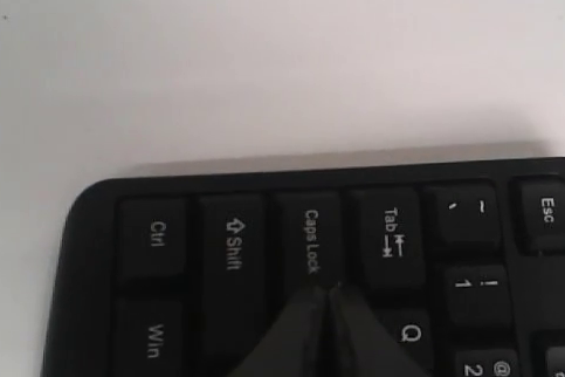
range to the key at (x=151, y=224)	13.8 centimeters
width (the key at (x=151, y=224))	1.6 centimeters
